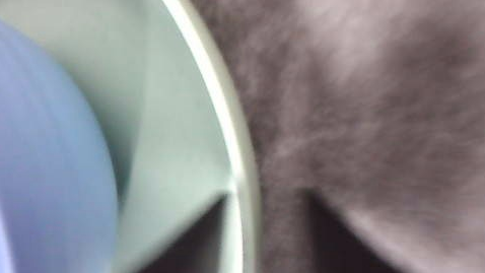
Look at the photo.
Relative to my fingers, the bowl at pixel column 3, row 189 is on my left.
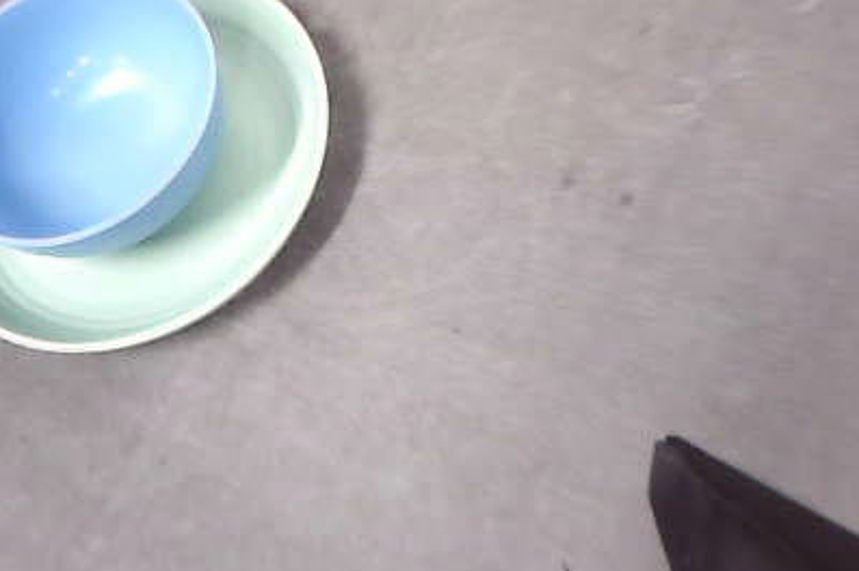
Relative to my fingers, the bowl at pixel column 72, row 111 is on my left.
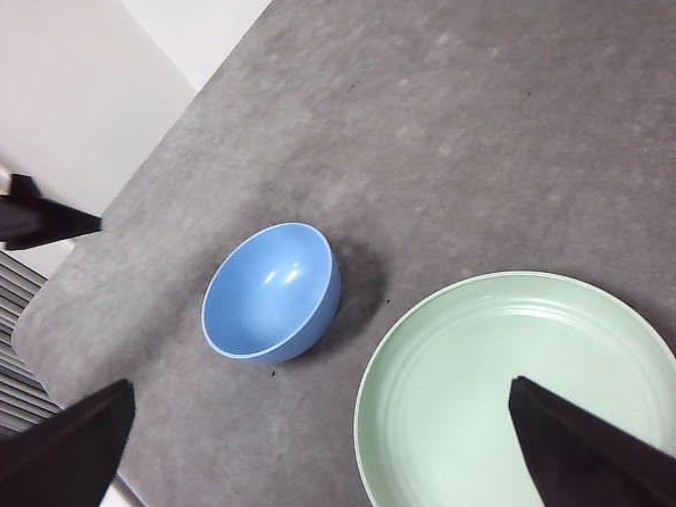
Relative to my fingers, the plate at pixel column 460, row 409 is on my right.
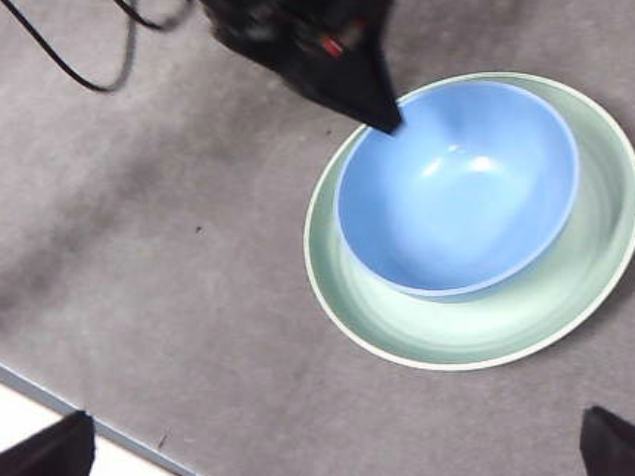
Relative to my fingers, the bowl at pixel column 457, row 186 is on my right.
